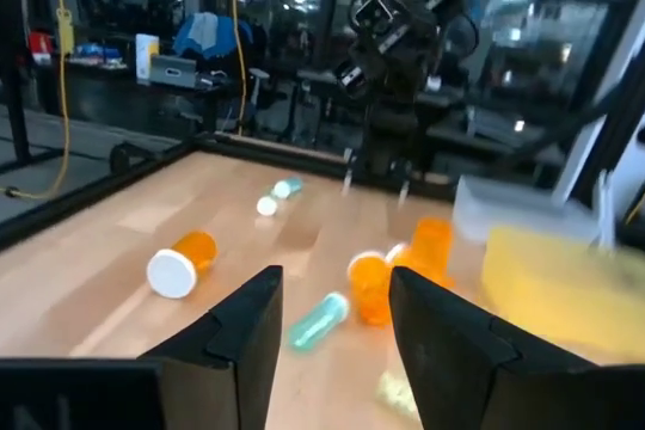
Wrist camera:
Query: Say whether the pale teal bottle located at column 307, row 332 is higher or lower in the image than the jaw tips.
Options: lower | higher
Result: lower
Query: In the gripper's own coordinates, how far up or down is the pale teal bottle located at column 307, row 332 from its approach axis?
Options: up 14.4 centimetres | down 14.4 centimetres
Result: down 14.4 centimetres
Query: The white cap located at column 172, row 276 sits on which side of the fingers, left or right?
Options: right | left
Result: left
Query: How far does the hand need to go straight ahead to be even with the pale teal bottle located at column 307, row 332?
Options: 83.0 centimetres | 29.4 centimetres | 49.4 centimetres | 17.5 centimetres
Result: 17.5 centimetres
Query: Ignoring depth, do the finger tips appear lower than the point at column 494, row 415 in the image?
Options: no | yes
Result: no
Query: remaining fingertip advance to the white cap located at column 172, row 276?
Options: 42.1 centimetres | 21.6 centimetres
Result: 21.6 centimetres
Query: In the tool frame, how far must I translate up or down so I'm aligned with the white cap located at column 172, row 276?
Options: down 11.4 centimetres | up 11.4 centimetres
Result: down 11.4 centimetres
